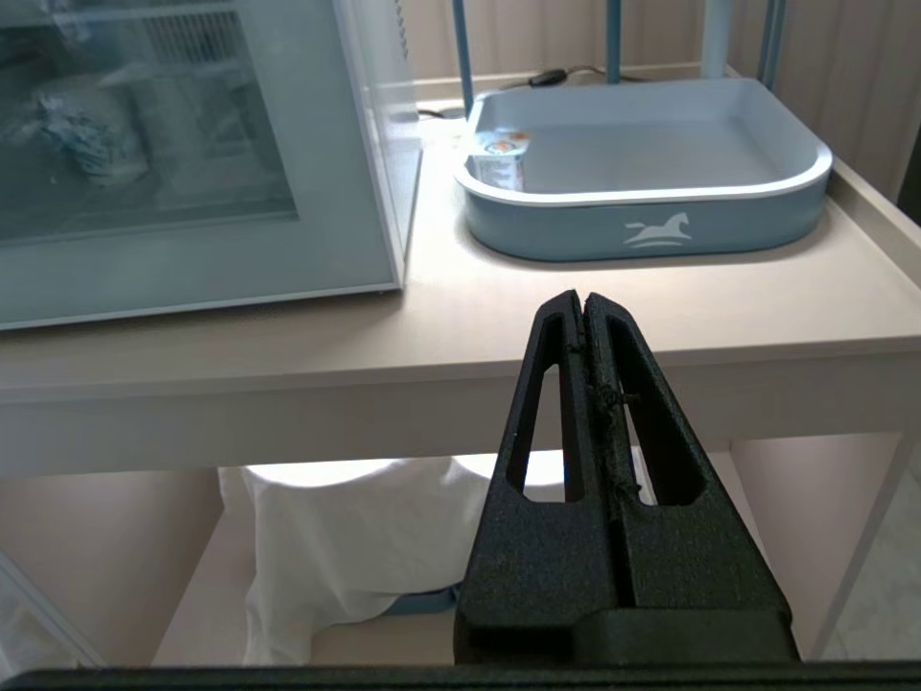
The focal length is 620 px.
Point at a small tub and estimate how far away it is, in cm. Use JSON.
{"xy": [675, 169], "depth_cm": 68.5}
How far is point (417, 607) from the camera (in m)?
0.790
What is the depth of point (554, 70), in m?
0.922
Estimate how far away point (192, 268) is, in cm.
46.5
